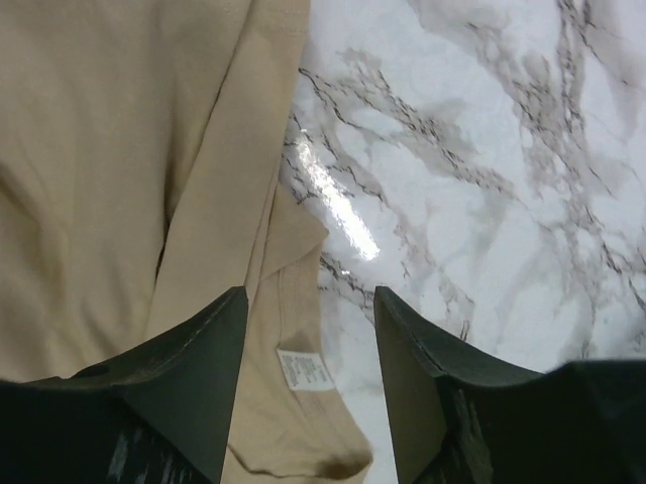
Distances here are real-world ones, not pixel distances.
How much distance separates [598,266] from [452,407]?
0.886 feet

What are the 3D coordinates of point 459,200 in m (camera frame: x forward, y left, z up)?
(0.236, -0.080, 0.026)

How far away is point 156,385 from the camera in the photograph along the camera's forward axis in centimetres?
7.1

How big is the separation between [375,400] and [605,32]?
26.3 centimetres

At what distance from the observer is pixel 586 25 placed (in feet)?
0.721

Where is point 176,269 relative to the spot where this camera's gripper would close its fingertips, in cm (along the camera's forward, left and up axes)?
(4.9, 6.9, 0.7)

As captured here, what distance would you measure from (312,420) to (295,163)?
0.169 metres

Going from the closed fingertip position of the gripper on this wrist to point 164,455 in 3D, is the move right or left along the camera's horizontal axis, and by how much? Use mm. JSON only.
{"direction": "left", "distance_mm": 25}

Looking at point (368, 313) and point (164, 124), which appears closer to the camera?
point (164, 124)

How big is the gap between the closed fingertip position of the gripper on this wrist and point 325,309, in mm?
95

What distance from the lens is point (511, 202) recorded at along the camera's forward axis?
243mm

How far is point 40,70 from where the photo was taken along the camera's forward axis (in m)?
0.178

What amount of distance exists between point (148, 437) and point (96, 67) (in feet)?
0.508

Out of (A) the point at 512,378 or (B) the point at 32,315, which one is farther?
(B) the point at 32,315

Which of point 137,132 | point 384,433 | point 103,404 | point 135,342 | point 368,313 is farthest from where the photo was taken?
point 384,433

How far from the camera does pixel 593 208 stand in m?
0.256

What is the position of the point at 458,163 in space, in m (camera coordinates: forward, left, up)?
(0.230, -0.077, 0.047)

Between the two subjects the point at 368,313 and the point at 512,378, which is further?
the point at 368,313

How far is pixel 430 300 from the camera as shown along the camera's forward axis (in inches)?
9.98

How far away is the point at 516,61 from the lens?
21.8 cm

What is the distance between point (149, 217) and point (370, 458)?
22.5 centimetres

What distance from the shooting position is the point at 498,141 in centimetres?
23.0

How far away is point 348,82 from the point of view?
205mm

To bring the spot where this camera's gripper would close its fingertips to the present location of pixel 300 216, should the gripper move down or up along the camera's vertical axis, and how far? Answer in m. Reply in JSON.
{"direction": "up", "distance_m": 0.035}

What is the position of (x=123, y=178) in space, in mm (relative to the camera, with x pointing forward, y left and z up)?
(166, 85, 28)

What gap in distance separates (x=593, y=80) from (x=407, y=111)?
0.381 feet

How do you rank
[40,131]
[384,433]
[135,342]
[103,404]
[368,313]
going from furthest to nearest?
[384,433]
[368,313]
[135,342]
[40,131]
[103,404]
